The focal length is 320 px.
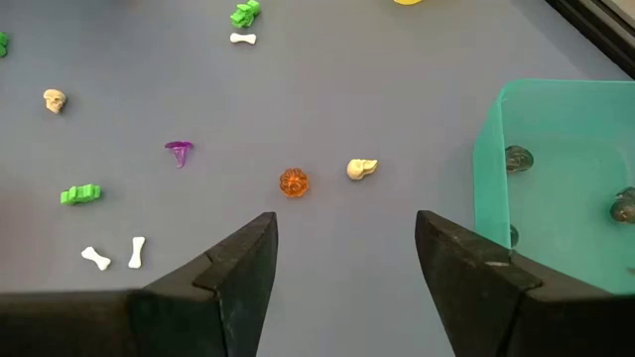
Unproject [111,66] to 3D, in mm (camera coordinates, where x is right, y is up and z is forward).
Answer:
(-208, 112, 326)

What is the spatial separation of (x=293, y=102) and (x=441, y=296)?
0.231m

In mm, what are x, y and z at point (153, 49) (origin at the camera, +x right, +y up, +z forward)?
(-166, 130, 327)

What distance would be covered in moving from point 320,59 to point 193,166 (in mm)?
151

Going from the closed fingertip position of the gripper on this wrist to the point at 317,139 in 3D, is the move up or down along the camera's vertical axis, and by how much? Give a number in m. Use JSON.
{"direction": "up", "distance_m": 0.051}

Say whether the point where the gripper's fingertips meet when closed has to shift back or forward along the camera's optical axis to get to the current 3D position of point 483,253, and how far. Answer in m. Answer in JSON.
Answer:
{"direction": "back", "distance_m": 0.035}

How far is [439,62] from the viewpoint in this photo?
28.7cm

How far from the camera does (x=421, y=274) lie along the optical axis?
236mm

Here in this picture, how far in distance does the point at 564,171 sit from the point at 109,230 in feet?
1.211

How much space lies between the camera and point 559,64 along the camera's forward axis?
0.899 feet

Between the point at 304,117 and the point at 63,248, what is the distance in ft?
0.768

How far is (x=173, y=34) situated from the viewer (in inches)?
12.99

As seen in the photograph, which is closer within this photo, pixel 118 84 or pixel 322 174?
pixel 322 174

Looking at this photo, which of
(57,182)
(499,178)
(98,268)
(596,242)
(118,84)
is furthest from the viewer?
(118,84)

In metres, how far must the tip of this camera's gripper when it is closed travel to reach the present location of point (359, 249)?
0.144

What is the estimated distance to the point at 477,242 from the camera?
80 millimetres

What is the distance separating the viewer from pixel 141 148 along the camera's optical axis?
29.3 cm

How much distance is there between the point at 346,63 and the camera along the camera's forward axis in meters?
0.297

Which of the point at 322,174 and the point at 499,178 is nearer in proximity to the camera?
the point at 499,178

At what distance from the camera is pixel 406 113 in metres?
0.276

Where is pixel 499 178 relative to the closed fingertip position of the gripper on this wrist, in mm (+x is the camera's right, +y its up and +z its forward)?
(100, 17, 85)

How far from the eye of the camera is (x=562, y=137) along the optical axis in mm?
250

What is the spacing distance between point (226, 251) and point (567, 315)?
66 millimetres

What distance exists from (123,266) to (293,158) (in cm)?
16.4

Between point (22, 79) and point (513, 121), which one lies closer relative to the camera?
point (513, 121)

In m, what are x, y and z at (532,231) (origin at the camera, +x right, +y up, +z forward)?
(0.158, -0.040, 0.235)

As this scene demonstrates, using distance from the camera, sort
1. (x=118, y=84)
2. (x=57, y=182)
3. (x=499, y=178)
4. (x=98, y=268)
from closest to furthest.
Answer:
(x=499, y=178)
(x=98, y=268)
(x=57, y=182)
(x=118, y=84)
